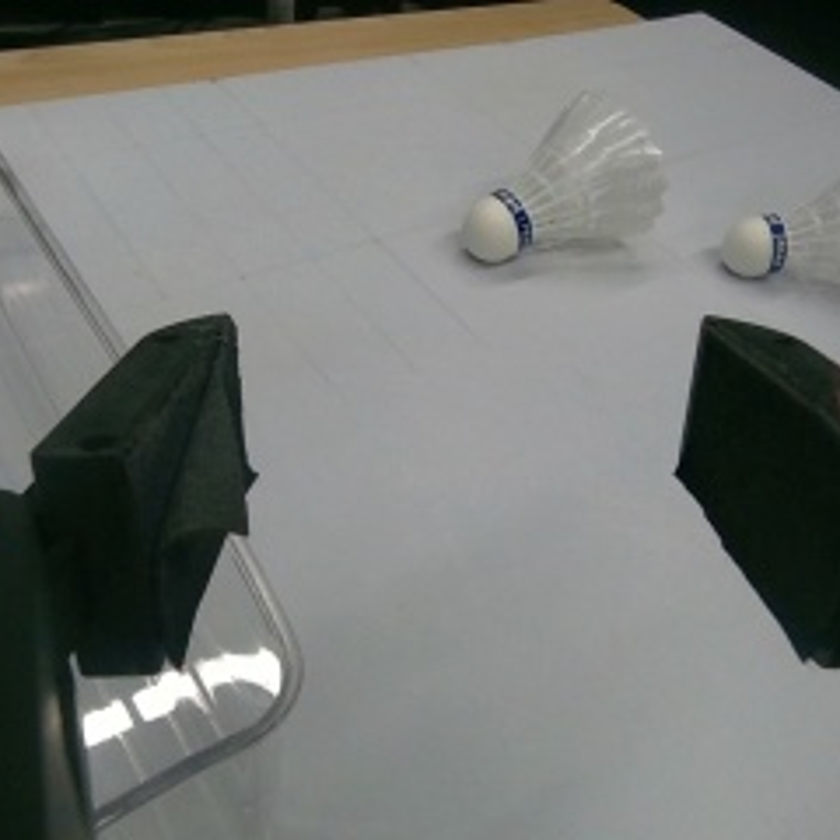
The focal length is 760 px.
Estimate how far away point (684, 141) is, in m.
0.424
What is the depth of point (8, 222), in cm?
18.4
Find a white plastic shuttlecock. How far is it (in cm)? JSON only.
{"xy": [582, 197], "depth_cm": 30.3}
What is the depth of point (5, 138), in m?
0.317
